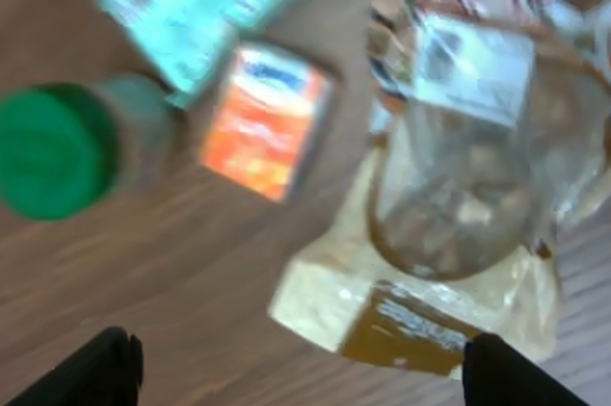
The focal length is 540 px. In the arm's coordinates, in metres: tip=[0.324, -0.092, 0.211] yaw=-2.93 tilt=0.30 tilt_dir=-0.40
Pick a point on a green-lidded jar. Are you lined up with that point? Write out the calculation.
Green-lidded jar: pixel (47, 152)
Where the gripper would land: (407, 142)
Offset right in the image ≈ -0.164 m
Offset up in the image ≈ -0.003 m
Image right, in the arm's axes = (cos(yaw), sin(yaw)) = (cos(-2.93), sin(-2.93)) = (-0.978, -0.210)
Image up, in the arm's axes = (-sin(yaw), cos(yaw)) = (0.210, -0.978)
Move = offset right × image right + offset up × image up = -0.164 × (-0.978, -0.210) + (-0.003) × (0.210, -0.978) = (0.160, 0.037) m
Target = tip + move = (0.324, -0.092) + (0.160, 0.037) = (0.484, -0.055) m
Length of the move = √(0.160² + 0.037²) = 0.164 m
Lined up (within 0.02 m)? 0.164 ≥ 0.02, so no
